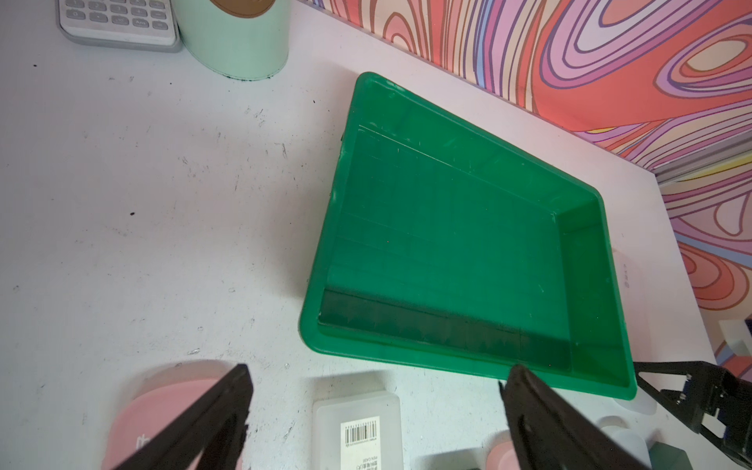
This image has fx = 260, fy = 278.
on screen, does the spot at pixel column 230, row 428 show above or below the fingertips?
In the image, the spot at pixel column 230, row 428 is below the fingertips.
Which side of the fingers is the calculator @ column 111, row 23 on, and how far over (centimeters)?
Estimate: 23.0 cm to the left.
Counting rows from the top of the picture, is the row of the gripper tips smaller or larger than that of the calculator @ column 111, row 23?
The row number is larger for the gripper tips.
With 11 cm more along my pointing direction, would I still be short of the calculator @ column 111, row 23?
Yes.
